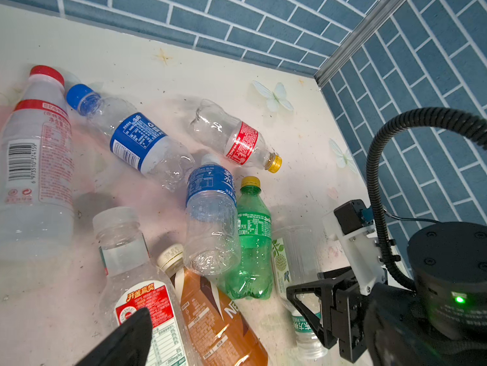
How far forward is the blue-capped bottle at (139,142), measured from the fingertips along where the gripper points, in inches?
7.4 in

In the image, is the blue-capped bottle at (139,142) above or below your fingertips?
above

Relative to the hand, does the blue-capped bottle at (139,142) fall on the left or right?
left

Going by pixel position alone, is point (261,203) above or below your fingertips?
above

